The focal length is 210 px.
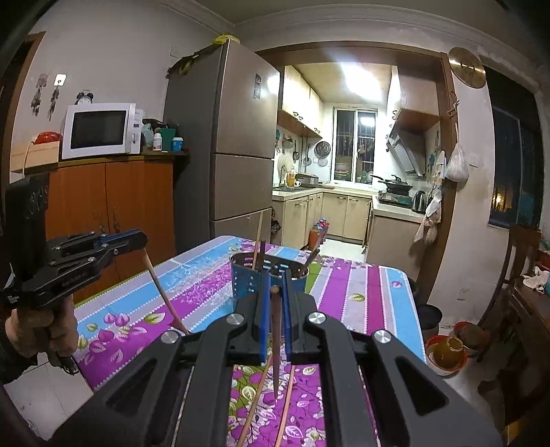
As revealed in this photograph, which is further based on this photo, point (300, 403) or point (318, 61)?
point (318, 61)

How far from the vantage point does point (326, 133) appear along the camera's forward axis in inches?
130.89

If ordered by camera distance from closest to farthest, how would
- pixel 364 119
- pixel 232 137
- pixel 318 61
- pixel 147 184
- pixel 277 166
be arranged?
1. pixel 147 184
2. pixel 232 137
3. pixel 318 61
4. pixel 277 166
5. pixel 364 119

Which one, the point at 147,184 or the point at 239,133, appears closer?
the point at 147,184

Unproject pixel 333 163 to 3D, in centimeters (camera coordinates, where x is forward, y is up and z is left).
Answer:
(348.5, 111.4, -99.5)

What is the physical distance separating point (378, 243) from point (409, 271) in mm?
393

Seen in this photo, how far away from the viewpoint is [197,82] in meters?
0.96

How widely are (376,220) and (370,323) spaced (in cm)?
132.5

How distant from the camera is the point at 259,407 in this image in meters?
0.22

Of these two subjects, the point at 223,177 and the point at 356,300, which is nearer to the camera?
the point at 356,300

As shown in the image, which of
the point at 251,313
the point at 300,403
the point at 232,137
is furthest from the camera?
the point at 232,137

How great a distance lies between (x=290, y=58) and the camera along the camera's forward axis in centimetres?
140.5

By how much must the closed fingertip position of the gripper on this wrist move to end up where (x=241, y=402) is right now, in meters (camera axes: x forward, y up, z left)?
(0.098, -0.219, 0.053)

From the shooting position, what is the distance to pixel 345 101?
9.623 feet

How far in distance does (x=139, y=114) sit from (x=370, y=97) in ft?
10.22

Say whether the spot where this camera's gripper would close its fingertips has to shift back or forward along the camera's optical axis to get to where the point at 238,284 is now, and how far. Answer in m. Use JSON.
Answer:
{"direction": "forward", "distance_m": 0.253}

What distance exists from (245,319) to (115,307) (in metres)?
0.50

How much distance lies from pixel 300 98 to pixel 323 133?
3.888 ft

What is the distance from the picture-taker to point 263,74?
1098mm

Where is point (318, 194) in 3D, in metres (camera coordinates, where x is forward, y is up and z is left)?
(2.948, 0.473, -0.596)

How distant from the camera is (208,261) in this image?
2.207ft

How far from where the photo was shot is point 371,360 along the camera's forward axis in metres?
0.06

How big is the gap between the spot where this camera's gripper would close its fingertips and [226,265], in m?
0.56

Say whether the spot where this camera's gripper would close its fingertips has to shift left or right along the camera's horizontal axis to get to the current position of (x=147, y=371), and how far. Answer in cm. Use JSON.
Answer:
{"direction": "left", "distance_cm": 4.5}

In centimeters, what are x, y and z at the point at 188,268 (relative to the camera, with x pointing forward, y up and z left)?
(61.6, -12.8, 27.6)

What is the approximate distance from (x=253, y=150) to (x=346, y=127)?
9.094 feet

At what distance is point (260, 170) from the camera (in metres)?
1.32
